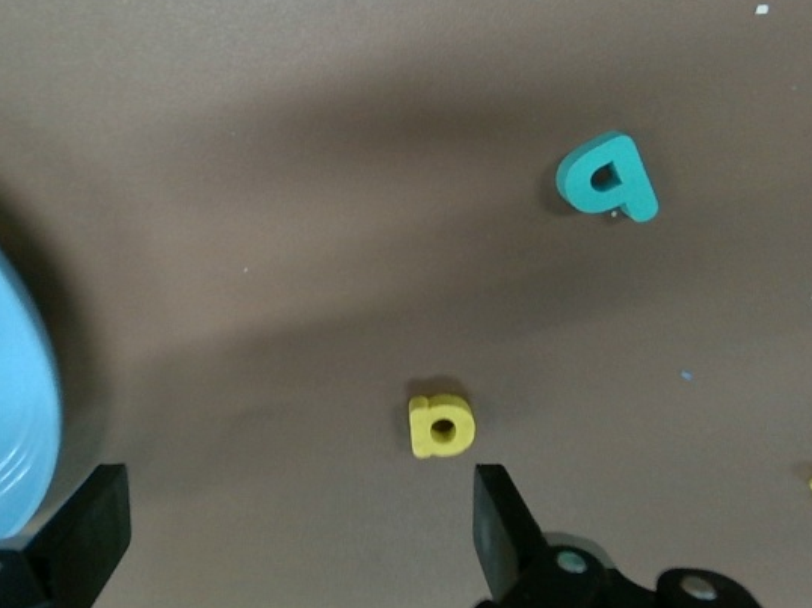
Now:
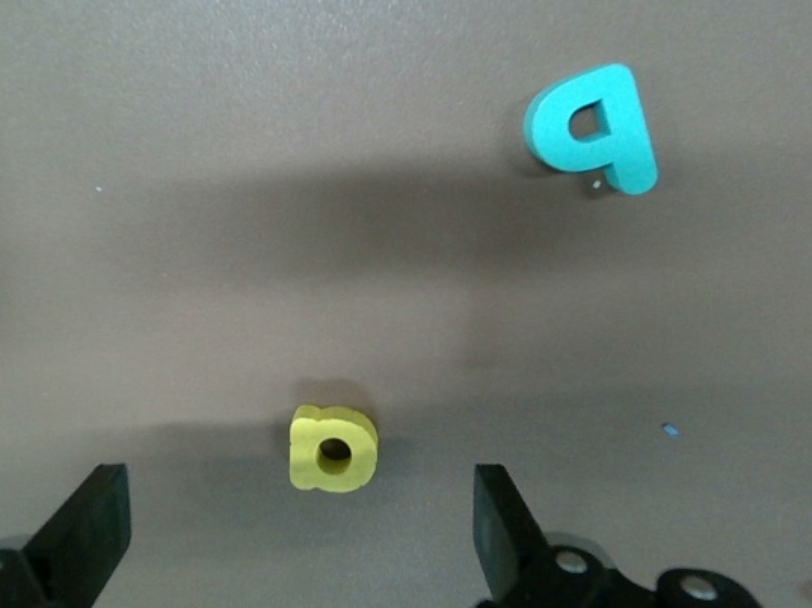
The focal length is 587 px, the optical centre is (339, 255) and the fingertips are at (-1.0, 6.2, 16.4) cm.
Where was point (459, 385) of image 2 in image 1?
[527, 367]
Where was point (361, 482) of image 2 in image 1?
[465, 445]
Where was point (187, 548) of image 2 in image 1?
[339, 508]
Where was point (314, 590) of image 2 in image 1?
[436, 525]
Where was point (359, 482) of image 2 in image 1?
[464, 445]
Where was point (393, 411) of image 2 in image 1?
[481, 391]
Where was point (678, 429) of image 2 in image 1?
[692, 373]
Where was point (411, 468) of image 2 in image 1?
[499, 429]
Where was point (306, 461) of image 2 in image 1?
[423, 437]
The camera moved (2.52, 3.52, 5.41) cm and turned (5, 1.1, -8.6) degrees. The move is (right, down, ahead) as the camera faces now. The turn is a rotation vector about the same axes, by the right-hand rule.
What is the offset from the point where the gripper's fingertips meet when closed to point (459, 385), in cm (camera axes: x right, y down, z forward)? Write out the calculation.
Match in image 1: (527, 367)
Lens distortion: small
With the camera's turn undone = (527, 367) rotated by (-5, -1.1, 8.6) degrees = (496, 447)
Disparity in y = 447 - 385 = 62 px
Pixels from centre = 447 - 255 = 192 px
Depth = (focal length * move down - pixels from centre * move ahead) / disparity = (587 * 3.52 - 192 * 5.41) / 62 = (2066.24 - 1038.72) / 62 = 1027.52 / 62 = 16.6 cm
Right of the camera = (x - centre x) * depth / focal length = (459 - 339) * 16.6 / 587 = 3.4 cm
Down from the camera = (y - centre y) * depth / focal length = (385 - 255) * 16.6 / 587 = 3.7 cm
From the fingertips = (right, down, depth) - fingertips = (3.4, 3.7, 16.6) - (-1.0, 6.2, 16.4) = (4.4, -2.5, 0.2) cm
Between the fingers? no
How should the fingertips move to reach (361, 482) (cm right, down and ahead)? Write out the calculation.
Match in image 1: (465, 445)
Lens distortion: small
With the camera's turn undone = (465, 445) rotated by (-5, -1.1, 8.6) degrees = (423, 519)
Disparity in x = 423 - 361 = 62 px
Pixels from centre = 423 - 339 = 84 px
Depth = (focal length * move right - pixels from centre * move ahead) / disparity = (587 * 2.52 - 84 * 5.41) / 62 = (1479.24 - 454.44) / 62 = 1024.8 / 62 = 16.5 cm
Right of the camera = (x - centre x) * depth / focal length = (361 - 339) * 16.5 / 587 = 0.6 cm
Down from the camera = (y - centre y) * depth / focal length = (482 - 255) * 16.5 / 587 = 6.4 cm
From the fingertips = (right, down, depth) - fingertips = (0.6, 6.4, 16.5) - (-1.0, 6.2, 16.4) = (1.6, 0.2, 0.1) cm
Between the fingers? yes
